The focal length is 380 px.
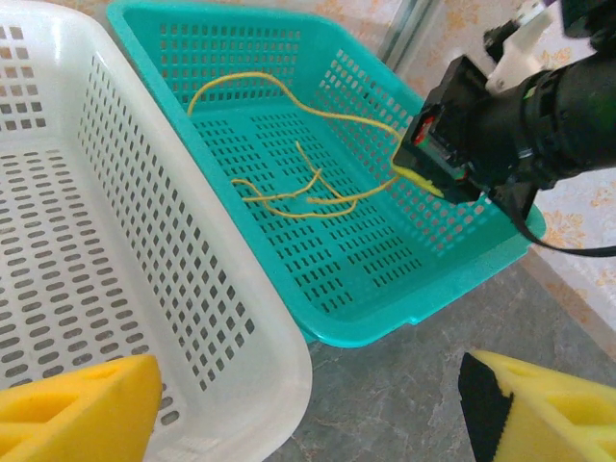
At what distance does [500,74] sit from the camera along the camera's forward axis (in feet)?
0.80

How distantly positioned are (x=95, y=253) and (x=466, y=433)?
31.3 cm

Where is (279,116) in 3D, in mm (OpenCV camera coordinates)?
(-30, -143, 471)

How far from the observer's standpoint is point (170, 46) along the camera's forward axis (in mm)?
364

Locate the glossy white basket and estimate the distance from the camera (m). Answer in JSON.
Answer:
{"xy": [222, 308], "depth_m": 0.206}

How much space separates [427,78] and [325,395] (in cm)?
47.3

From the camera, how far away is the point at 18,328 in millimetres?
231

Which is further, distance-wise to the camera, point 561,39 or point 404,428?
point 561,39

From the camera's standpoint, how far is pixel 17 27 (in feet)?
0.90

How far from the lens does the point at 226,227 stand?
204 millimetres

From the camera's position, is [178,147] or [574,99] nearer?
[574,99]

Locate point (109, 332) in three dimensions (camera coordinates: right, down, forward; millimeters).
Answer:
(-128, 66, 247)

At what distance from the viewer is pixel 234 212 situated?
0.698 feet

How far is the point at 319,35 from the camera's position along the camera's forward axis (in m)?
0.45

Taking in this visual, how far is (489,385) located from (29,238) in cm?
30.4

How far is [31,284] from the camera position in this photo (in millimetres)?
250

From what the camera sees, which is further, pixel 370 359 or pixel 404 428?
pixel 370 359

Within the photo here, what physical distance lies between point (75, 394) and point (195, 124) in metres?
0.38
